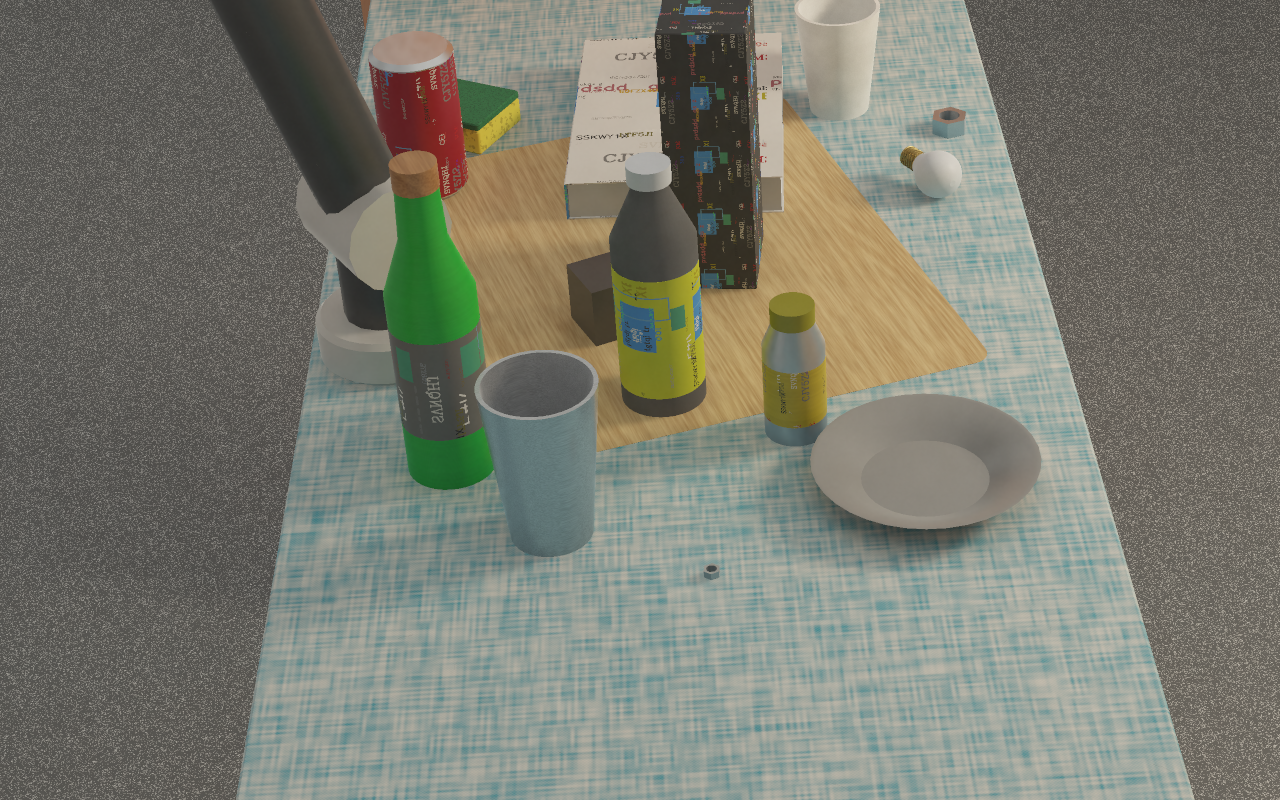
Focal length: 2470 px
> Estimate the distance from the camera to the bulb at 933,171. (Unit: m) Tell me briefly.
1.89 m from the camera.
> How far does the camera sit from the spot at 659,265 (m)? Tell me briefly.
Close to 1.62 m.
> What's the depth of the cup at 543,447 in this frame (m)? Tell me briefly.
Maybe 1.51 m.
> Give me the range from the camera to the nut at 949,122. (Unit: m) Tell me briefly.
Approximately 1.98 m.
> Distance of the bottle at 434,334 from the lens (m)? Tell me briefly.
About 1.57 m.
> How far off is the bulb at 933,171 from the cup at 543,447 (m)? Answer in a sentence.
They're about 0.51 m apart.
> Give the 3D distance separating the bottle at 434,334 and the nut at 949,122. (Unit: m) Tell me briefly.
About 0.59 m.
